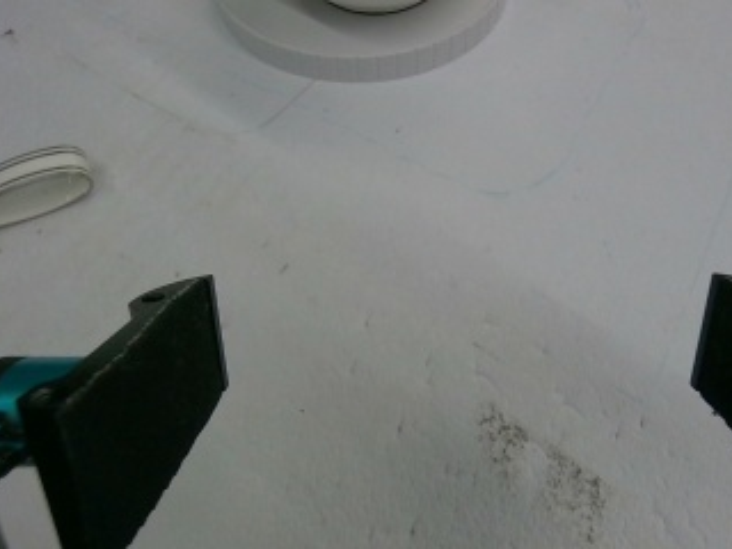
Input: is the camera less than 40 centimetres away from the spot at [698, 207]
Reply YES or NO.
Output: YES
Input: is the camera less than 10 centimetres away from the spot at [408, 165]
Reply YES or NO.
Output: NO
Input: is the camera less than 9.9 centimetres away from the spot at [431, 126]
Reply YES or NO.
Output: NO
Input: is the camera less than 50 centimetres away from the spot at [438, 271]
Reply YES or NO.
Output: YES
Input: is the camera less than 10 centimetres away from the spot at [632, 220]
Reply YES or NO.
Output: NO
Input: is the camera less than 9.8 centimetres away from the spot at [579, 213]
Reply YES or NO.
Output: NO
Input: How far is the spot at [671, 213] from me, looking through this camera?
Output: 20.9 centimetres
